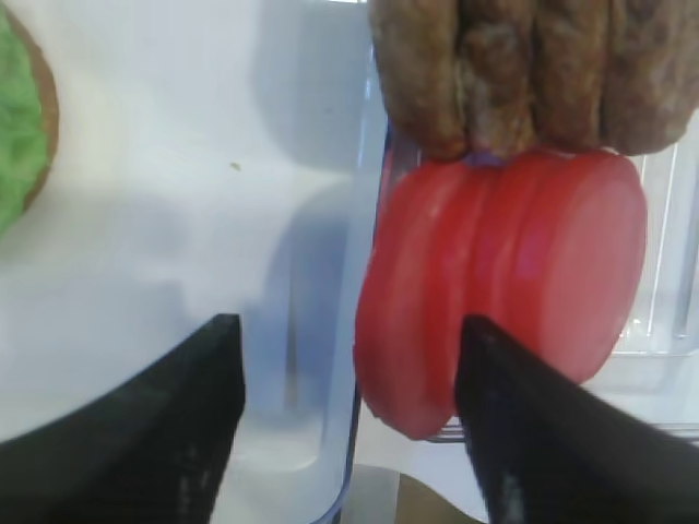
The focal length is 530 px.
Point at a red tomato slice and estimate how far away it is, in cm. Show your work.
Location: (401, 388)
Opposite edges: (401, 432), (412, 173)
Size in the image = sqrt((412 - 401)^2 + (432 - 173)^2) = 259 px
Actual size ≈ 6.8 cm
Distance from the camera = focal length * actual size / size in the image = 530 * 6.8 / 259 = 13.9 cm
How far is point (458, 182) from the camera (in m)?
0.15
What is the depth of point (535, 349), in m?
0.15
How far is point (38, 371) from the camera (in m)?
0.22
